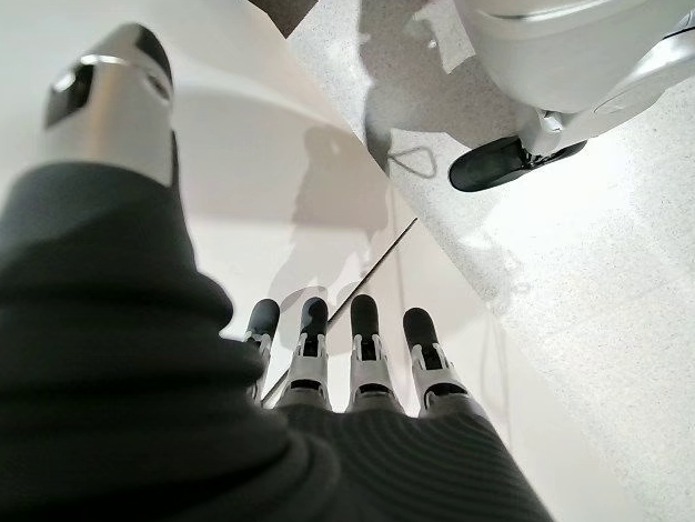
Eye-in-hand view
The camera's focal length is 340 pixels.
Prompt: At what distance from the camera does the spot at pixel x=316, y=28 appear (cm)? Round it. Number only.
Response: 56

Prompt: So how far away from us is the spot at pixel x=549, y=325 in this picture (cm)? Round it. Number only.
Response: 60

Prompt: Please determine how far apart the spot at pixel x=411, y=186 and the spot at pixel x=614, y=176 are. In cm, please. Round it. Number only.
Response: 27

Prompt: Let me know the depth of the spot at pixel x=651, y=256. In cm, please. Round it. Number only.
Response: 53

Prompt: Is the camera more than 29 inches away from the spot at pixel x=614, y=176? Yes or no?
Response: No.

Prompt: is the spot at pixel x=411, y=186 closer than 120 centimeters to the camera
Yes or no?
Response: Yes.

